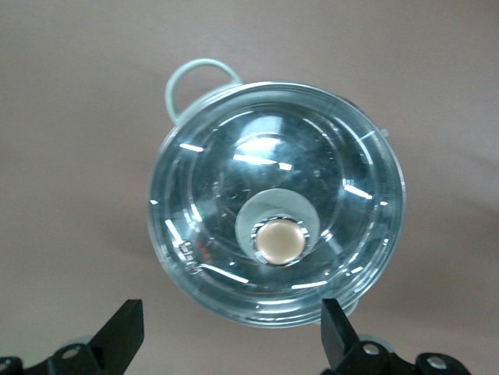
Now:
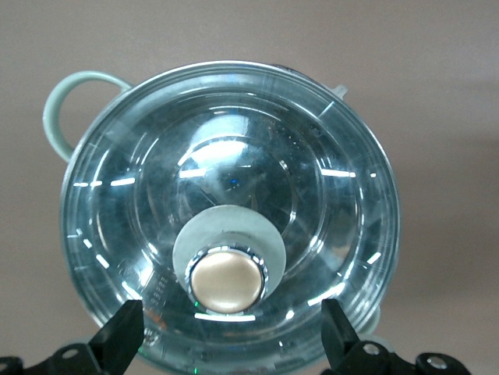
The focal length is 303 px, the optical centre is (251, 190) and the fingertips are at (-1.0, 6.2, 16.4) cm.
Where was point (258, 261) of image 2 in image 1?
[305, 234]
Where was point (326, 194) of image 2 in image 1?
[341, 205]
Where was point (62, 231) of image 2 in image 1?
[153, 174]
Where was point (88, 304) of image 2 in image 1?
[155, 236]
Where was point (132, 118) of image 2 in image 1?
[231, 105]
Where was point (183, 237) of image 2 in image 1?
[252, 204]
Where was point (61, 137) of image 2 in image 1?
[174, 102]
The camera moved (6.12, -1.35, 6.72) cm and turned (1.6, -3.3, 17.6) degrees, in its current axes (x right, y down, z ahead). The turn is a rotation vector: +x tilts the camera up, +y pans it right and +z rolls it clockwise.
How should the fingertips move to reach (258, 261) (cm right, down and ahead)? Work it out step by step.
In image 1: (305, 234)
Lens distortion: small
Corrected for the turn = (305, 234) rotated by (-1.6, 3.3, -17.6) degrees = (336, 222)
Shift in x = 336 - 258 = 78 px
Pixels from centre = 336 - 251 = 85 px
Depth = (focal length × move right - pixels from centre × move ahead) / shift = (303 × 6.12 - 85 × 6.72) / 78 = (1854.36 - 571.2) / 78 = 1283.16 / 78 = 16.5 cm
Right of the camera = (x - centre x) × depth / focal length = (258 - 251) × 16.5 / 303 = 0.4 cm
Down from the camera = (y - centre y) × depth / focal length = (261 - 190) × 16.5 / 303 = 3.9 cm
Offset = (right, down, depth) - fingertips = (0.4, 3.9, 16.5) - (-1.0, 6.2, 16.4) = (1.4, -2.3, 0.1) cm
Would closing now pinch that exact spot? no
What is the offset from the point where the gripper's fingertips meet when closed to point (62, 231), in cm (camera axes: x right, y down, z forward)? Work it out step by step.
In image 1: (153, 174)
Lens distortion: small
Corrected for the turn = (153, 174) rotated by (-1.6, 3.3, -17.6) degrees = (173, 210)
Shift in x = 173 - 62 = 111 px
Pixels from centre = 173 - 251 = -78 px
Depth = (focal length × move right - pixels from centre × move ahead) / shift = (303 × 6.12 - (-78) × 6.72) / 111 = (1854.36 - (-524.16)) / 111 = 2378.52 / 111 = 21.4 cm
Right of the camera ≈ -13.5 cm
Down from the camera ≈ 2.9 cm
Offset = (right, down, depth) - fingertips = (-13.5, 2.9, 21.4) - (-1.0, 6.2, 16.4) = (-12.5, -3.3, 5.0) cm
Would closing now pinch that exact spot? no
